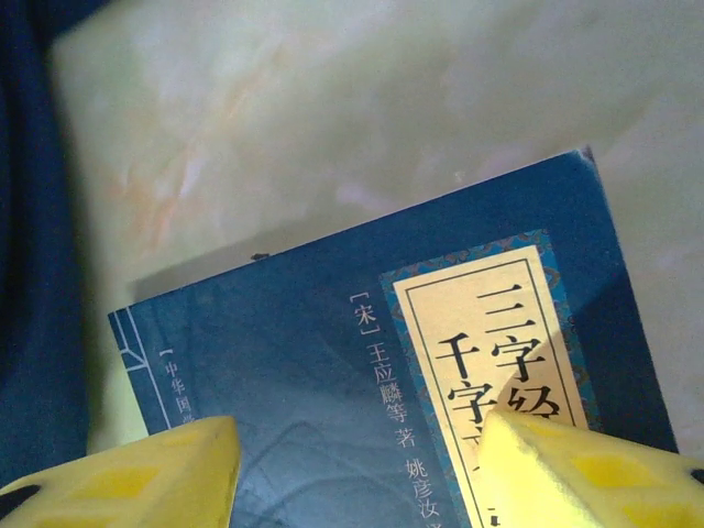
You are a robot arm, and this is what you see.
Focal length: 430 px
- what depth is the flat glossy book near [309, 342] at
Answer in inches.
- Roughly 4 inches from the viewpoint.
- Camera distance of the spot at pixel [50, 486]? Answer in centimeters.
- Estimated at 6 centimeters.
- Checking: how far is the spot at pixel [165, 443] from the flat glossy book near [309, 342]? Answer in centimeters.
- About 4 centimeters.
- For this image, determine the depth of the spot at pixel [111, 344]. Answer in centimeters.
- The spot at pixel [111, 344] sits about 14 centimeters away.
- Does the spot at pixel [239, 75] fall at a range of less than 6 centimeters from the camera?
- no
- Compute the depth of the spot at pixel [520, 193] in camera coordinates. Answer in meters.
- Close to 0.09 meters.
